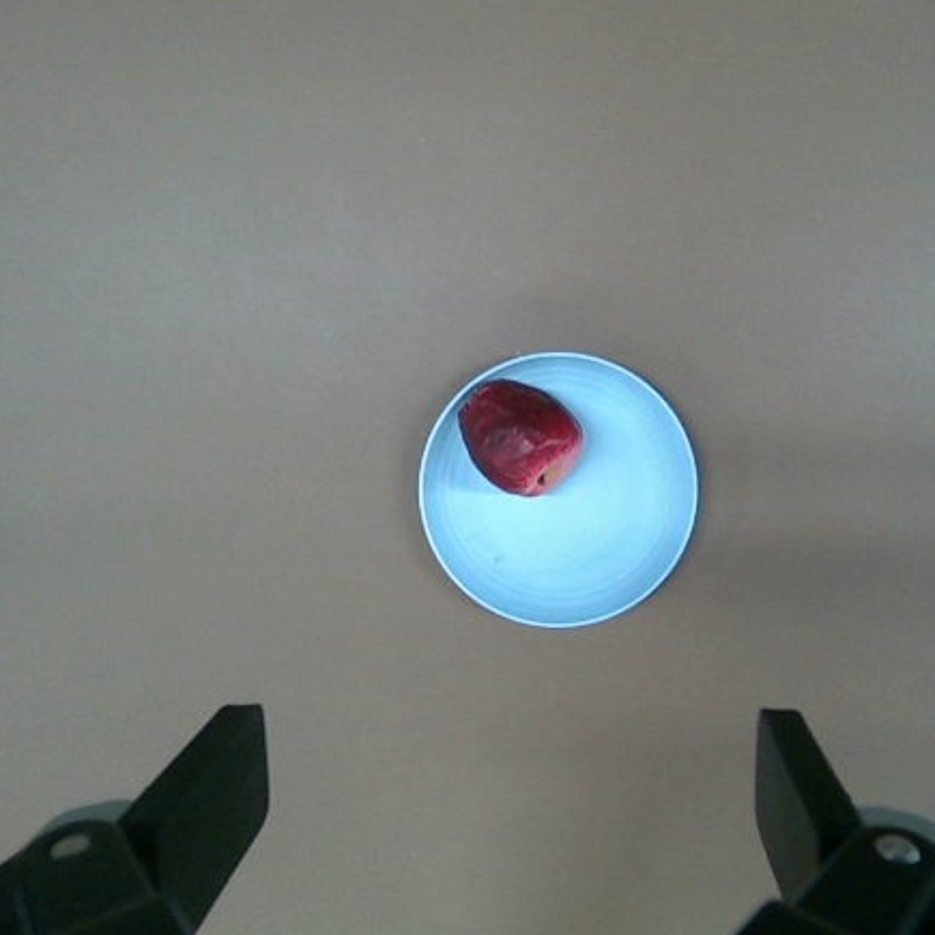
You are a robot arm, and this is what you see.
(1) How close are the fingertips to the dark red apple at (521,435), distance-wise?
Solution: 388mm
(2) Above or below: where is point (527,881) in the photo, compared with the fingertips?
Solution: below
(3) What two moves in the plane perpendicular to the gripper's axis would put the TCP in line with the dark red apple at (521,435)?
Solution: left by 18mm, up by 34mm
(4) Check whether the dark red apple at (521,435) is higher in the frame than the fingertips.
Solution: yes
